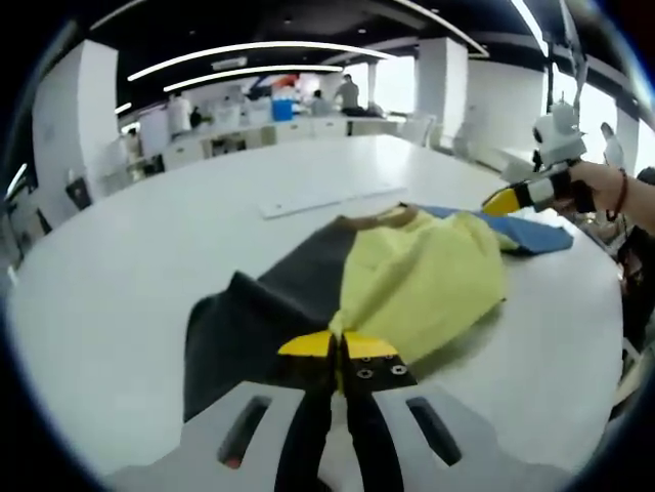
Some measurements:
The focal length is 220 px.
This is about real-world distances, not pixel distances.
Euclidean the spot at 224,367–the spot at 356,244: 19.5 centimetres
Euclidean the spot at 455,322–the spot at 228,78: 668.0 centimetres
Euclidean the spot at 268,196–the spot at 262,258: 18.1 centimetres
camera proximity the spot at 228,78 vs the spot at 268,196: the spot at 268,196
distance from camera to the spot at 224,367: 12.5 centimetres
